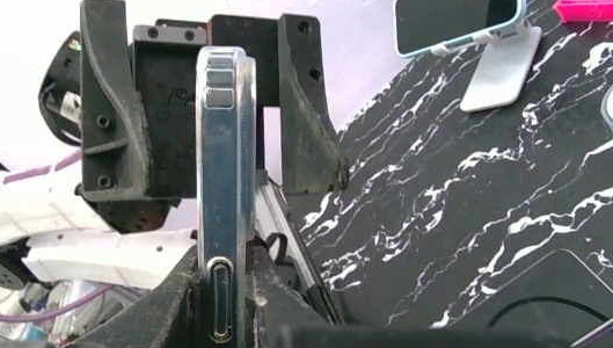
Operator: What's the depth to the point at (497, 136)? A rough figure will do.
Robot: 54 cm.
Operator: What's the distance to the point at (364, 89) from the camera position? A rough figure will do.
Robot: 79 cm.
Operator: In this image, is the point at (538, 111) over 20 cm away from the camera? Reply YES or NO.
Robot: YES.
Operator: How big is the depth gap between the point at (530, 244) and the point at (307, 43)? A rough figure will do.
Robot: 15 cm.
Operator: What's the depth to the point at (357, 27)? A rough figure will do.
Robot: 76 cm.
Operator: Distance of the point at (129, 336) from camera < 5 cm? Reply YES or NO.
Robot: NO.
